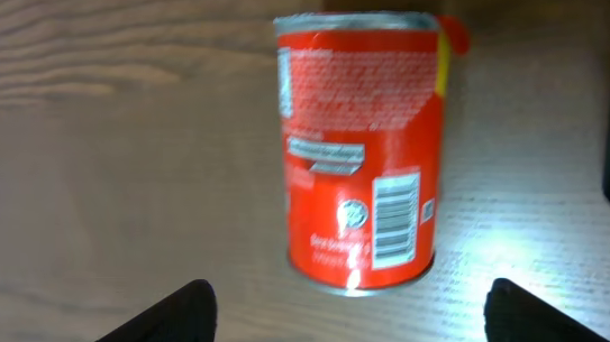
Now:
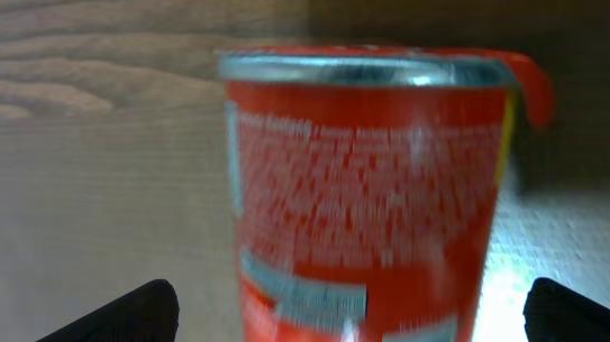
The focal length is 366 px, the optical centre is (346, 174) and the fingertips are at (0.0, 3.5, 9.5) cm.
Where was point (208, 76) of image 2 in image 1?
[253, 50]
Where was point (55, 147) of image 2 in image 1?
[134, 114]
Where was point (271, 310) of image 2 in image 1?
[309, 168]
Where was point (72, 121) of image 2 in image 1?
[149, 92]
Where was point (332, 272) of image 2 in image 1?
[344, 137]
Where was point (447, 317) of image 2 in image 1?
[413, 171]
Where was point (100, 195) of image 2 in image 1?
[169, 149]
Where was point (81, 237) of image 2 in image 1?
[154, 185]
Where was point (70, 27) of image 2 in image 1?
[149, 21]
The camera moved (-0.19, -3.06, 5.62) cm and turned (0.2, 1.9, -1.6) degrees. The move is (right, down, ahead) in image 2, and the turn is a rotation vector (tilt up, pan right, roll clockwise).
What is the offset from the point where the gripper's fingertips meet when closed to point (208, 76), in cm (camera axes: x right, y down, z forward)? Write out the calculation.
Same point in image 1: (253, 50)
Lens distortion: small
Corrected for the turn = (253, 50) rotated by (-0.2, -1.9, 1.6) degrees = (244, 48)
Shift in x = 244 - 208 = 36 px
Pixels from centre = 244 - 346 = -102 px
Depth = (focal length * move right - pixels from centre * move ahead) / shift = (366 * (-0.19) - (-102) * 5.62) / 36 = (-69.54 - (-573.24)) / 36 = 503.7 / 36 = 14.0 cm
Right of the camera = (x - centre x) * depth / focal length = (208 - 346) * 14.0 / 366 = -5.3 cm
Down from the camera = (y - centre y) * depth / focal length = (76 - 174) * 14.0 / 366 = -3.7 cm
From the fingertips = (right, down, depth) - fingertips = (-5.3, -3.7, 14.0) - (0.0, 3.5, 9.5) = (-5.3, -7.2, 4.5) cm
Would the fingertips close on that exact spot? no
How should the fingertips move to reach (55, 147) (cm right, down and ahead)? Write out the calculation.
Same point in image 1: (134, 114)
Lens distortion: small
Corrected for the turn = (134, 114) rotated by (-0.2, -1.9, 1.6) degrees = (119, 108)
Shift in x = 119 - 55 = 64 px
Pixels from centre = 119 - 346 = -227 px
Depth = (focal length * move right - pixels from centre * move ahead) / shift = (366 * (-0.19) - (-227) * 5.62) / 64 = (-69.54 - (-1275.74)) / 64 = 1206.2 / 64 = 18.8 cm
Right of the camera ≈ -15.1 cm
Down from the camera ≈ -1.4 cm
From the fingertips = (right, down, depth) - fingertips = (-15.1, -1.4, 18.8) - (0.0, 3.5, 9.5) = (-15.1, -4.9, 9.3) cm
Would the fingertips close on that exact spot? no
